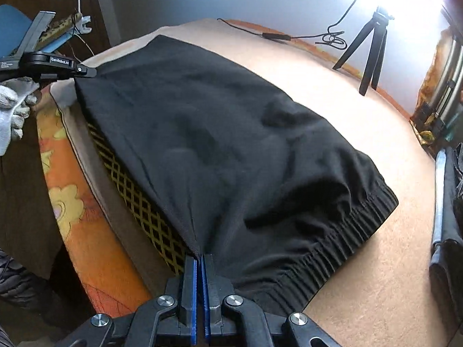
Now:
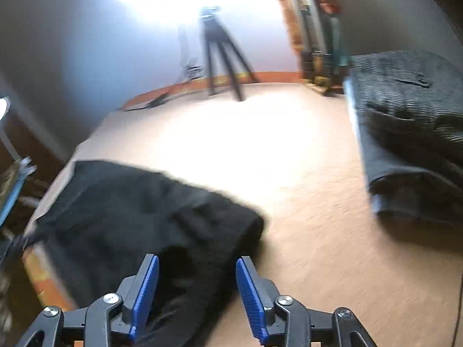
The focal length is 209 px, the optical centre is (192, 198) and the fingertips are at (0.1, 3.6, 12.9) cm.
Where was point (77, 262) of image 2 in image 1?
[133, 131]
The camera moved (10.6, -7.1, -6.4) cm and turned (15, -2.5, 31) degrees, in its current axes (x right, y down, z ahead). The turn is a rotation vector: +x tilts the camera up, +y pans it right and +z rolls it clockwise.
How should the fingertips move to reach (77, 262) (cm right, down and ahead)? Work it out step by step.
Same point in image 1: (133, 131)
Lens distortion: too large to triangulate
Estimated depth ≈ 26.5 cm
Right of the camera ≈ -16.9 cm
Down from the camera ≈ 9.5 cm
Offset = (right, down, depth) - fingertips = (-16.9, 9.5, 26.5) - (0.1, 3.6, 12.9) = (-17.0, 5.9, 13.6) cm
Between the fingers? no
